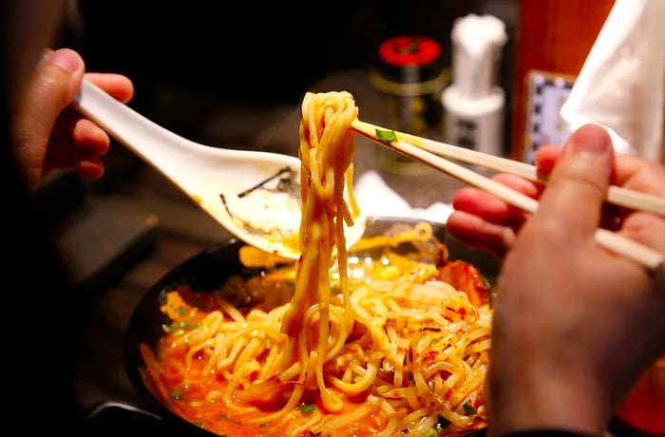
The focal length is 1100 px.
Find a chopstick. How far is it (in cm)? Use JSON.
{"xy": [517, 199], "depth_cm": 52.3}
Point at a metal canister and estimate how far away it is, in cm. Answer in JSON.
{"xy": [409, 88], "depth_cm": 93.6}
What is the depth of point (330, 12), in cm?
106.9
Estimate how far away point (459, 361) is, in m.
0.62
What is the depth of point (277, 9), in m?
1.09
